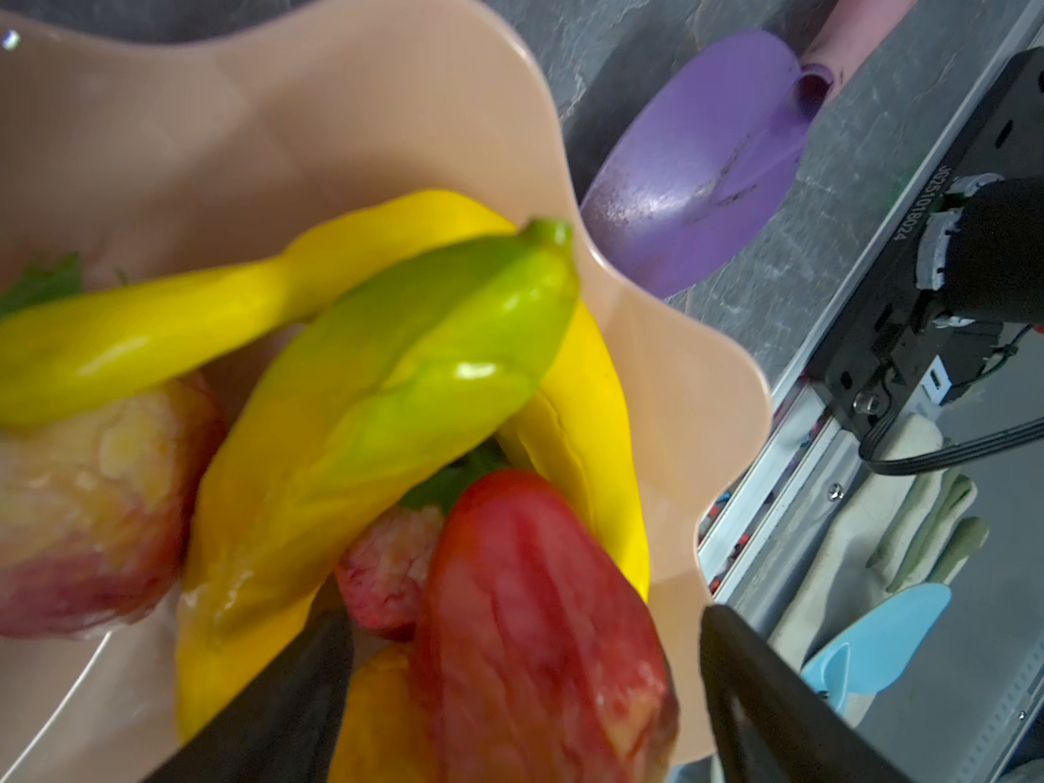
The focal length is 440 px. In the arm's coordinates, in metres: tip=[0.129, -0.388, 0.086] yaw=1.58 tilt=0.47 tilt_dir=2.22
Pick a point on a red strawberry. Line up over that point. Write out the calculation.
Red strawberry: pixel (534, 541)
Going straight down, the gripper lands at: (512, 635)
Offset right in the picture ≈ 0.001 m
Offset up in the picture ≈ 0.024 m
Picture right, in the arm's axes = (cos(yaw), sin(yaw)) = (cos(1.58), sin(1.58)) = (-0.009, 1.000)
Picture up, in the arm's axes = (-sin(yaw), cos(yaw)) = (-1.000, -0.009)
Move = offset right × picture right + offset up × picture up = 0.001 × (-0.009, 1.000) + 0.024 × (-1.000, -0.009) = (-0.024, 0.001) m
New position = tip + move = (0.129, -0.388) + (-0.024, 0.001) = (0.105, -0.387) m
Length of the move = √((-0.024)² + 0.001²) = 0.024 m
Lined up before moving (within 0.02 m)? 0.024 ≥ 0.02, so no
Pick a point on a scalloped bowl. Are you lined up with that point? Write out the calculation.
Scalloped bowl: pixel (222, 137)
Going straight down, the gripper lands at: (512, 635)
Offset right in the picture ≈ -0.047 m
Offset up in the picture ≈ 0.092 m
Picture right, in the arm's axes = (cos(yaw), sin(yaw)) = (cos(1.58), sin(1.58)) = (-0.009, 1.000)
Picture up, in the arm's axes = (-sin(yaw), cos(yaw)) = (-1.000, -0.009)
Move = offset right × picture right + offset up × picture up = -0.047 × (-0.009, 1.000) + 0.092 × (-1.000, -0.009) = (-0.092, -0.048) m
New position = tip + move = (0.129, -0.388) + (-0.092, -0.048) = (0.037, -0.436) m
Length of the move = √((-0.092)² + (-0.048)²) = 0.104 m
Lined up (within 0.02 m)? 0.104 ≥ 0.02, so no
